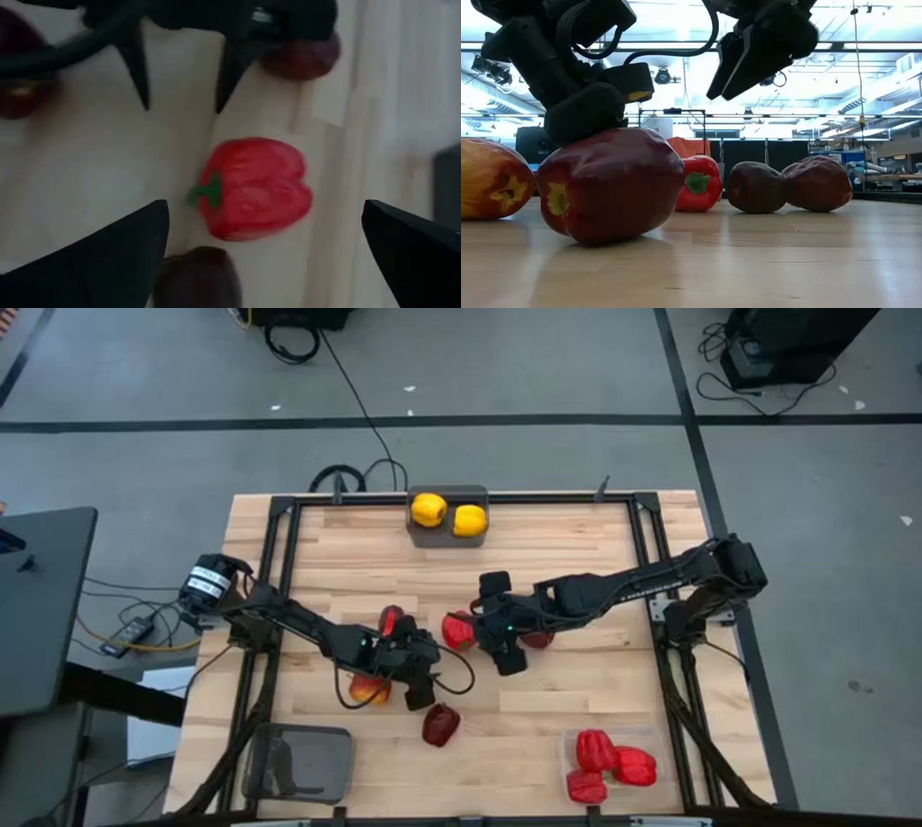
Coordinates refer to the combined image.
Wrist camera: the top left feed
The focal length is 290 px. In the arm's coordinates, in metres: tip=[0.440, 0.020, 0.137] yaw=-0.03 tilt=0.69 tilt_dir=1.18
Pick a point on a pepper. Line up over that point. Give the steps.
Pepper: pixel (252, 187)
Where the gripper would land: (220, 226)
Error right in the picture: about 0.018 m
Error up in the picture: about 0.026 m
Picture right, in the arm's axes = (cos(yaw), sin(yaw)) = (cos(-0.03), sin(-0.03)) = (1.000, -0.030)
Picture up, in the arm's axes = (-sin(yaw), cos(yaw)) = (0.030, 1.000)
Move = error right * picture right + error up * picture up = 0.018 * (1.000, -0.030) + 0.026 * (0.030, 1.000) = (0.019, 0.025) m
Target = tip + move = (0.440, 0.020) + (0.019, 0.025) = (0.459, 0.045) m
Length of the move = sqrt(0.019^2 + 0.025^2) = 0.031 m
Already lined up (within 0.02 m)? 0.031 >= 0.02, so no
